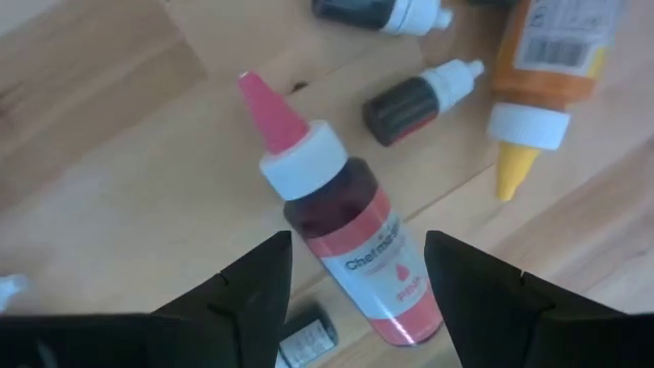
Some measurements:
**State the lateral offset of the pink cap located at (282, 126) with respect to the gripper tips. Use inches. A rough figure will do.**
left by 1in

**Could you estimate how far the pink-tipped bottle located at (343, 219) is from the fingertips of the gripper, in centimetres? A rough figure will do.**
1cm

